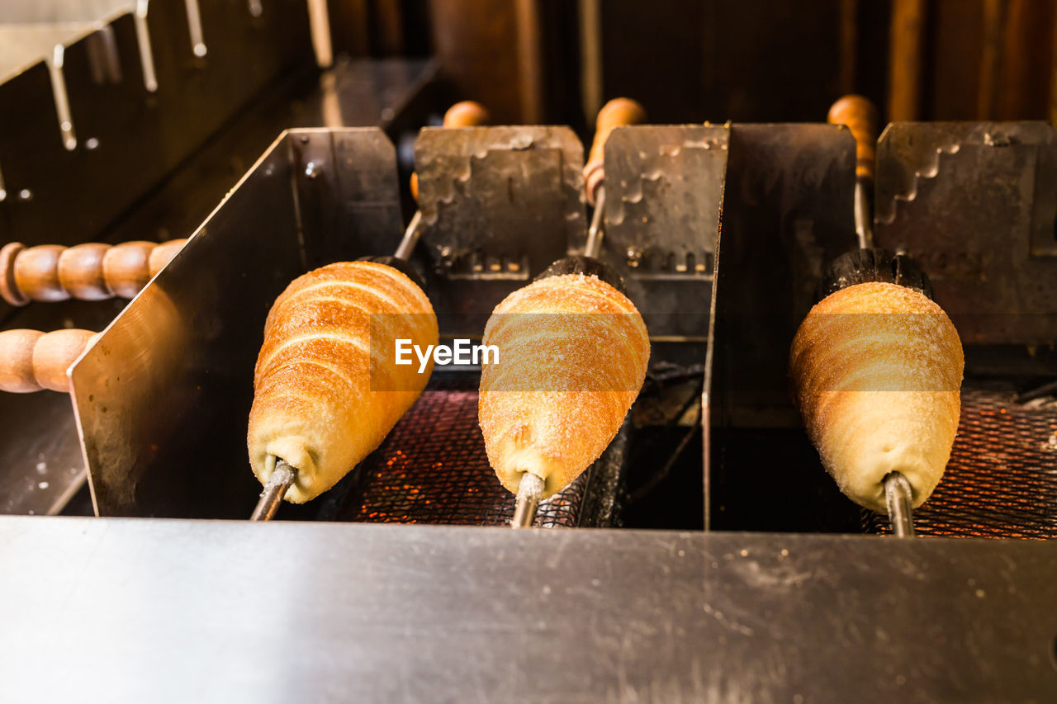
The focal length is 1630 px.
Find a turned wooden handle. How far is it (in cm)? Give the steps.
Location: (601, 134)
Edges: (588, 200), (627, 98)
Size in pixels = √((627 − 588)² + (200 − 98)²) = 109 px
Actual size ≈ 7.8 cm
Distance from the camera = focal length × actual size / size in pixels = 1630 × 7.8 / 109 = 116.6 cm
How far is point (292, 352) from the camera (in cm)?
85.3
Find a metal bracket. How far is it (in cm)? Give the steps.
Location: (666, 220)
Edges: (664, 127), (670, 336)
Size in pixels = √((670 − 664)² + (336 − 127)²) = 209 px
Actual size ≈ 13.0 cm
Distance from the camera = focal length × actual size / size in pixels = 1630 × 13.0 / 209 = 101.4 cm
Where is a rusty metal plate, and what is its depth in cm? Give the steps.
Location: (217, 328)
Edges: (99, 512), (350, 131)
Size in pixels = √((350 − 99)² + (512 − 131)²) = 456 px
Actual size ≈ 25.1 cm
Distance from the camera = focal length × actual size / size in pixels = 1630 × 25.1 / 456 = 89.7 cm
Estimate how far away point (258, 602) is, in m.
0.708
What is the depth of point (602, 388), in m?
0.833
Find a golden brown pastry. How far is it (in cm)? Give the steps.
Location: (334, 371)
Edges: (287, 500), (385, 266)
Size in pixels = √((385 − 287)² + (500 − 266)²) = 254 px
Actual size ≈ 13.4 cm
Distance from the camera = focal length × actual size / size in pixels = 1630 × 13.4 / 254 = 86.0 cm
